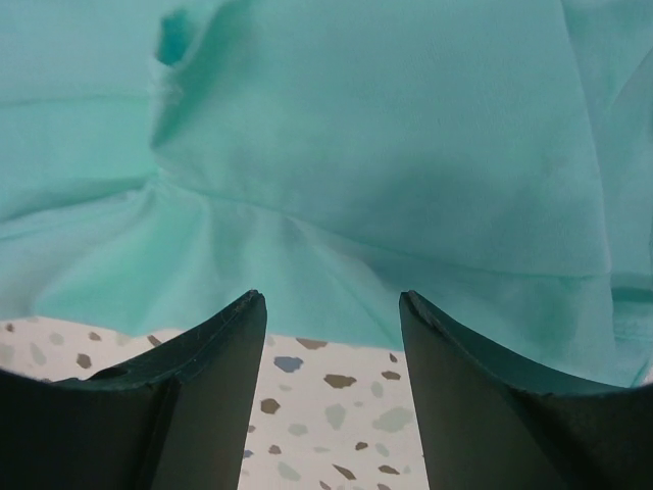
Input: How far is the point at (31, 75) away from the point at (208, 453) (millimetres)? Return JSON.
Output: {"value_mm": 212}
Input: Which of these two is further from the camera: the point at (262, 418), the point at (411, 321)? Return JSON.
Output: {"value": "point at (262, 418)"}
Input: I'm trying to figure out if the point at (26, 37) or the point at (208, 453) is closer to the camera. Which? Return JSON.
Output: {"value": "point at (208, 453)"}
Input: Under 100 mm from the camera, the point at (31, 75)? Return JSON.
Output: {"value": false}
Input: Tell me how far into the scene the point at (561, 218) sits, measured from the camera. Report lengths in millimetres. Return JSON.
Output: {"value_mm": 164}
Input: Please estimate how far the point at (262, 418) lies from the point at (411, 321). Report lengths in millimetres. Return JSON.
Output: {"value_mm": 178}
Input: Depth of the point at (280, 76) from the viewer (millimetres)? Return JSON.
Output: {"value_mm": 169}
